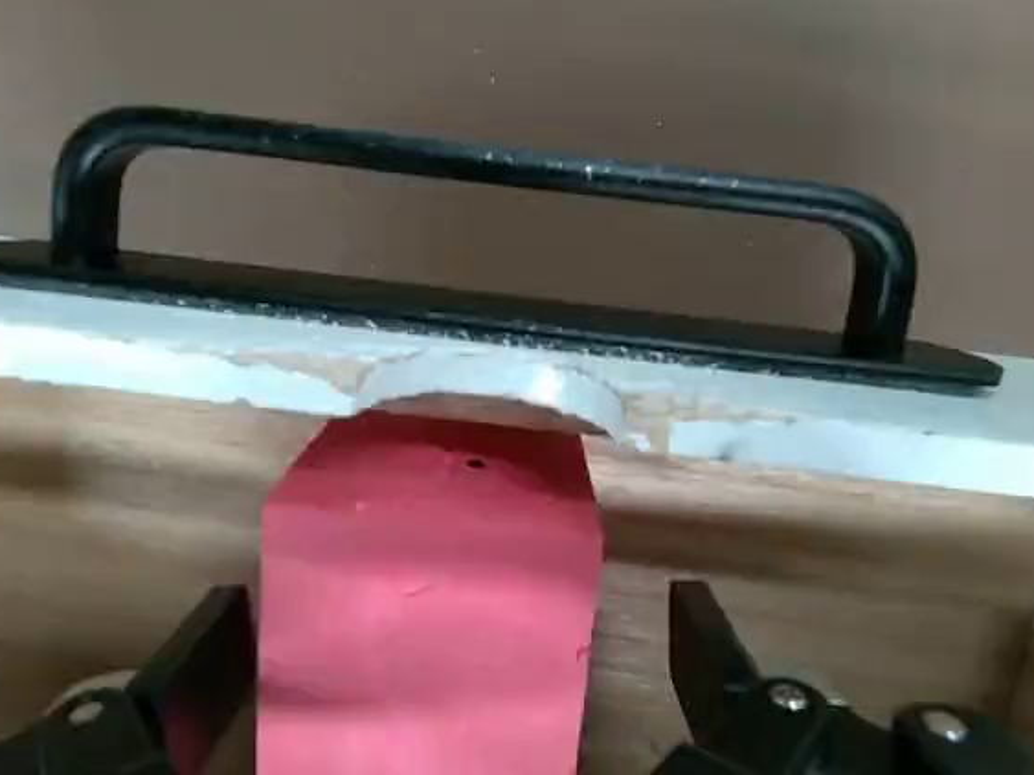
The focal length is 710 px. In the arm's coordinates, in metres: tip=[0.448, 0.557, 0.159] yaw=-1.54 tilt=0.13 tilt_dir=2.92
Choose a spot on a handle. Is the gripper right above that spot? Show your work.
Handle: at (101, 149)
Where the gripper would land: (466, 586)
Gap right in the picture ≈ -0.066 m
Gap up in the picture ≈ 0.094 m
Picture right, in the arm's axes = (cos(yaw), sin(yaw)) = (cos(-1.54), sin(-1.54)) = (0.031, -1.000)
Picture up, in the arm's axes = (-sin(yaw), cos(yaw)) = (1.000, 0.031)
Move = gap right · picture right + gap up · picture up = -0.066 · (0.031, -1.000) + 0.094 · (1.000, 0.031) = (0.092, 0.069) m
New position = tip + move = (0.448, 0.557) + (0.092, 0.069) = (0.540, 0.626) m
Distance to move = √(0.092² + 0.069²) = 0.115 m
Lined up (within 0.02 m)? 0.115 ≥ 0.02, so no
